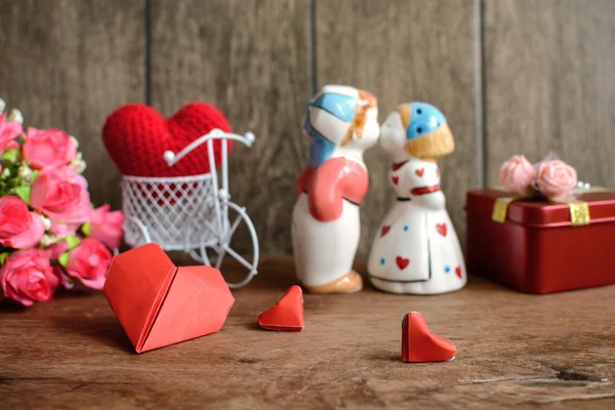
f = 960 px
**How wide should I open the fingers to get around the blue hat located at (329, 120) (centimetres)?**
2.2 cm

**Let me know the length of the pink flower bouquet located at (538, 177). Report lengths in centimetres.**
3.9 cm

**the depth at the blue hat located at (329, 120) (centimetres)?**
47.0 cm

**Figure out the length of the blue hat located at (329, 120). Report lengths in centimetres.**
4.2 cm

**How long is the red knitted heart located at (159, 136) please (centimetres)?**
6.5 cm

